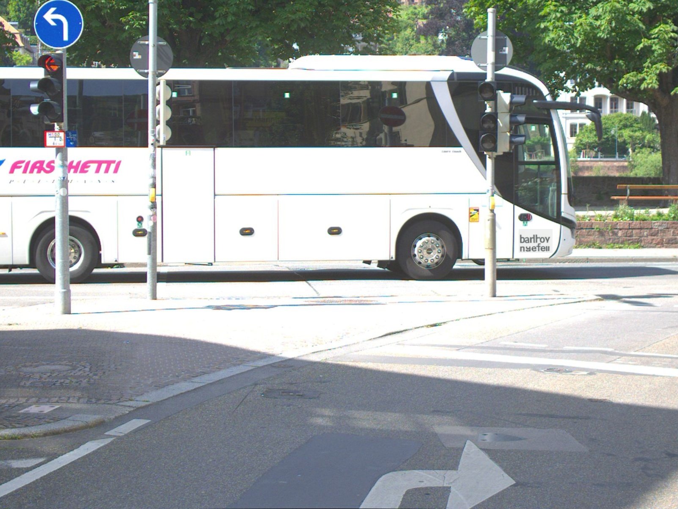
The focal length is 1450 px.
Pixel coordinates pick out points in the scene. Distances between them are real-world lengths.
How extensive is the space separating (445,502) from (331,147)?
16.7 m

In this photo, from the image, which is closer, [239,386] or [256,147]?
[239,386]

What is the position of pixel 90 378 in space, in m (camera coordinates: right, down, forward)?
(-2.07, 1.02, 12.06)

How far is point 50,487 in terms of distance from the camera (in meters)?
7.94

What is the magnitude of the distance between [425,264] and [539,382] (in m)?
11.9

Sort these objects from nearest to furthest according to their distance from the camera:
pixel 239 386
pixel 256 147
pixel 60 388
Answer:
pixel 60 388, pixel 239 386, pixel 256 147

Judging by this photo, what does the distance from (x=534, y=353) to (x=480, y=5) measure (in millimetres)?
32096

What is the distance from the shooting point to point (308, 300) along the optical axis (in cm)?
2109

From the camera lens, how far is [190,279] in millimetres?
24731

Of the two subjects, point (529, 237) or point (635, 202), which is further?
point (635, 202)

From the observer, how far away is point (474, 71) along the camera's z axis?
24683 mm

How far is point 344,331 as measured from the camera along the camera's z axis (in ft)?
52.7

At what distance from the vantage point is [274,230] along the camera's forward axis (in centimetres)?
2412

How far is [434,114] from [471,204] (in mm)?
1629

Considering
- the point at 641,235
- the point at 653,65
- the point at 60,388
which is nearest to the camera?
the point at 60,388

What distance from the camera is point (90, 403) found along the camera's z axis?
1067cm

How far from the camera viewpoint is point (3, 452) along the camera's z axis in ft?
29.2

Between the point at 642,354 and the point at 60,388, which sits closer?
the point at 60,388

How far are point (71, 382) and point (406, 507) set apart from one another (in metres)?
5.00

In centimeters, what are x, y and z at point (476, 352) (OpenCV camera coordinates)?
(141, 101, 1501)

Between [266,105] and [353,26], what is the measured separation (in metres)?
12.5

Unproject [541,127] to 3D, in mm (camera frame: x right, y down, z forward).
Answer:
(3453, -2144, 24779)

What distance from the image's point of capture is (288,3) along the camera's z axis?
35895 millimetres
